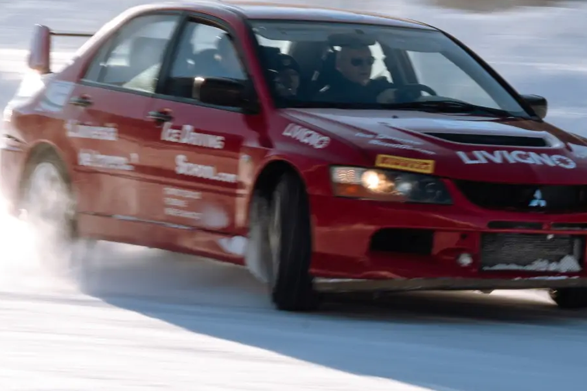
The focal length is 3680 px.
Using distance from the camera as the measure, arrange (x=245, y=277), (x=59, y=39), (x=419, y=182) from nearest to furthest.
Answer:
(x=419, y=182), (x=245, y=277), (x=59, y=39)

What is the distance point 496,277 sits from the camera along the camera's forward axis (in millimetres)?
14559

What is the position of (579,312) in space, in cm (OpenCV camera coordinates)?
(122, 50, 1575)

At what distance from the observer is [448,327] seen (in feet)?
47.6

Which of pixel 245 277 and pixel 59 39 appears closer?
pixel 245 277

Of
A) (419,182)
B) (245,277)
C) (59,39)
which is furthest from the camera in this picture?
(59,39)

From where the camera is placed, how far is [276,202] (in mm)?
14875

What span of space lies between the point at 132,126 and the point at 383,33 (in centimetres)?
123

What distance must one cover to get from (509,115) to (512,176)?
185 centimetres

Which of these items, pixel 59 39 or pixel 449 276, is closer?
pixel 449 276

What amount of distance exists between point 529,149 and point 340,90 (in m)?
1.25

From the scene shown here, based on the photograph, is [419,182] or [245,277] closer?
[419,182]

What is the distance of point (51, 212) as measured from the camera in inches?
714

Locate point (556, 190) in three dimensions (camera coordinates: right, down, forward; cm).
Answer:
(106, -2, 1479)

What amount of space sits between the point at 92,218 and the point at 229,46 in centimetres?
138

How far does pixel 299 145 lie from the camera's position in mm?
14783

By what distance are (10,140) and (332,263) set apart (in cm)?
486

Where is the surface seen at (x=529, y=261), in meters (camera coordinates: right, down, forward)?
(0.94, 0.27, 14.70)

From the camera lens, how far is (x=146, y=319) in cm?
1433

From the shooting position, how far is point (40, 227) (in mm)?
18333

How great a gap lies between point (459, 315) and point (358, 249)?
3.51ft

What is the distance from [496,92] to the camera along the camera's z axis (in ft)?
55.8

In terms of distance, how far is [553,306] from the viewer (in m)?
16.2
